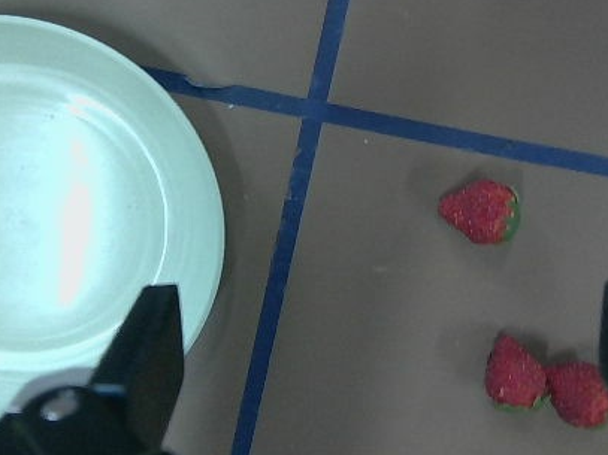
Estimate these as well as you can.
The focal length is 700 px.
### Getting the pale mint plate at (33, 182) to the red strawberry at (581, 396) means moving it which way on screen, right or left?
right

### Moving 400 mm along the pointing direction, do the gripper's fingertips overshoot the pale mint plate at (33, 182)? Write 1 for yes and 0 for no.
1

### To reach the pale mint plate at (33, 182) in this image, which way should the red strawberry at (581, 396) go vertically?
up

